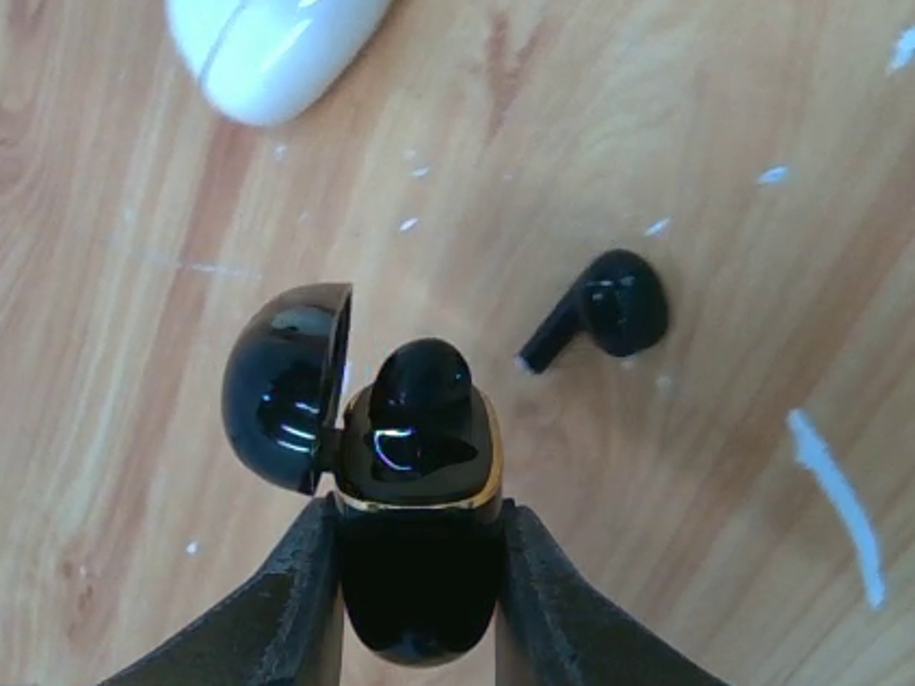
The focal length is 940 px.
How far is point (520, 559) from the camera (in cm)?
11.7
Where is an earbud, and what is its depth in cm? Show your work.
Pixel: (611, 304)
Endpoints: (567, 295), (626, 355)
Span in the image = √((626 - 567)² + (355 - 295)²) = 84 px
True span ≈ 1.5 cm
Depth = focal length · true span / span in the image = 940 · 1.5 / 84 = 16.8 cm
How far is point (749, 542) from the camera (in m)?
0.161
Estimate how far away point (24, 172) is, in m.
0.270
